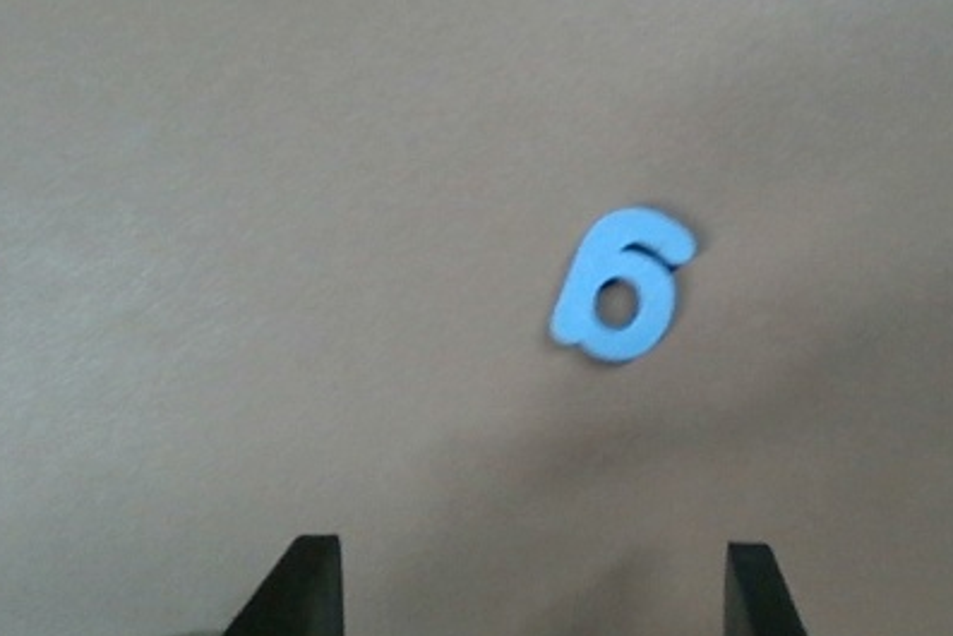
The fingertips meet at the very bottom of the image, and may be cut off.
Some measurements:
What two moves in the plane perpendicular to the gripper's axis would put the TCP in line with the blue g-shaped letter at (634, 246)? right by 2.0 cm / up by 6.1 cm
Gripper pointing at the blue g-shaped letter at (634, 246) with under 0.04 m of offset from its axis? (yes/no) no
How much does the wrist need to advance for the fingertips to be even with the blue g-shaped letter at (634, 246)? approx. 4.1 cm
